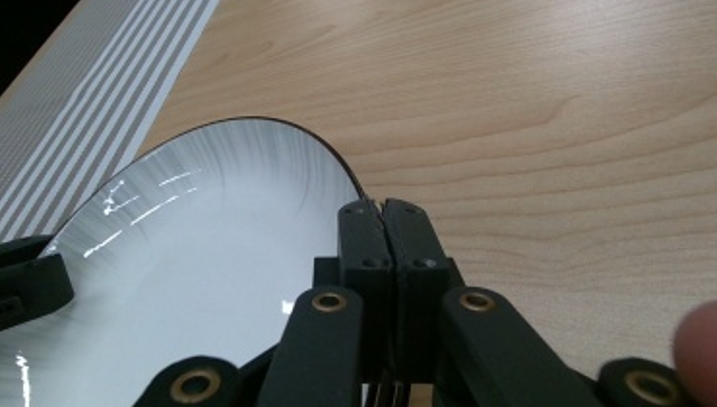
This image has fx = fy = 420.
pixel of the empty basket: no empty basket in this image
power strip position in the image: no power strip in this image
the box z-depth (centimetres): not visible
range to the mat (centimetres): 39
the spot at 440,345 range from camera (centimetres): 8
